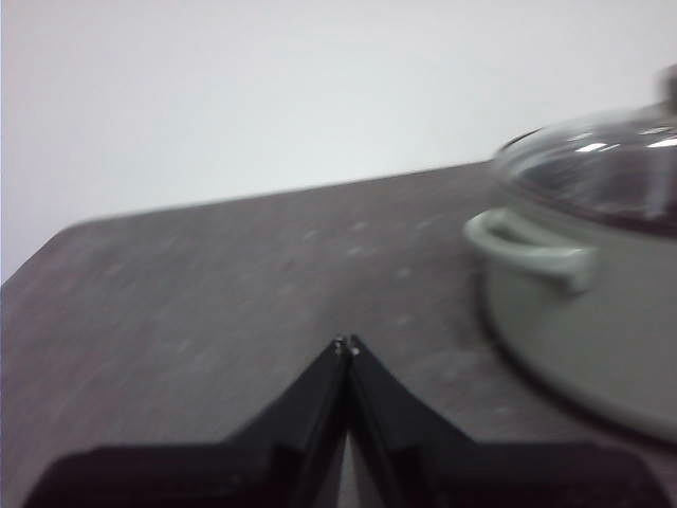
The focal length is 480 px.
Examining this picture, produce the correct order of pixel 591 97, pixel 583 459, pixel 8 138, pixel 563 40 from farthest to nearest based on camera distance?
pixel 591 97 > pixel 563 40 > pixel 8 138 > pixel 583 459

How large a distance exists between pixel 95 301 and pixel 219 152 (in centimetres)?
32.9

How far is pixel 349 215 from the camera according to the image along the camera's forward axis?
0.654m

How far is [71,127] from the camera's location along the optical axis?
70.7 cm

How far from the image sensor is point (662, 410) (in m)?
0.239

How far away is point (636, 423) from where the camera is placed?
0.259m

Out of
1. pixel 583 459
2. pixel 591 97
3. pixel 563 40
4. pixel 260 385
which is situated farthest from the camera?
pixel 591 97

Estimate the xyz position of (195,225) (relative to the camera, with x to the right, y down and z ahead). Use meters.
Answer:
(-0.215, -0.041, 0.685)

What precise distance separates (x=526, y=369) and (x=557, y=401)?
0.109ft

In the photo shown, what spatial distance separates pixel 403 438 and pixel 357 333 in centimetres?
32.4

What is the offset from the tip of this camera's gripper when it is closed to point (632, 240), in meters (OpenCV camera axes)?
(0.131, -0.036, 0.101)

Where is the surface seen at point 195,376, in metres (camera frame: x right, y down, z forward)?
(-0.117, 0.095, 0.374)

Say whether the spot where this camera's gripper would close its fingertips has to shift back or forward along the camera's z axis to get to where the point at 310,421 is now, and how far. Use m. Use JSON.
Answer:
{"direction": "back", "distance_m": 0.038}

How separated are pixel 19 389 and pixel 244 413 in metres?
0.196

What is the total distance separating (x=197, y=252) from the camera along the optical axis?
0.594m

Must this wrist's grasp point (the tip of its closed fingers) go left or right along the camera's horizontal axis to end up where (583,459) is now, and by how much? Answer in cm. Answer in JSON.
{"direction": "right", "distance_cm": 2.6}

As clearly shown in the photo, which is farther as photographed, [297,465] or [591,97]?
[591,97]

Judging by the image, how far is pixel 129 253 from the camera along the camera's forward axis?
61.6cm

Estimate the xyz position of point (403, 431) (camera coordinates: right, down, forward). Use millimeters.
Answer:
(10, 30, 82)

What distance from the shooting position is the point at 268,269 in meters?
0.531

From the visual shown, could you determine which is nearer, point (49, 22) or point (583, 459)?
point (583, 459)

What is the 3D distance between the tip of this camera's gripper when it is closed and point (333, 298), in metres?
0.333

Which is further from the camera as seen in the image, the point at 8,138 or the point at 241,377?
the point at 8,138

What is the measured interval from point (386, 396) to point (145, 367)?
348 millimetres

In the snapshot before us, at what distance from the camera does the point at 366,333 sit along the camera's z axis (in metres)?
0.400

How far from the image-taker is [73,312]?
49.0cm

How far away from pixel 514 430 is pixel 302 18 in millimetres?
615
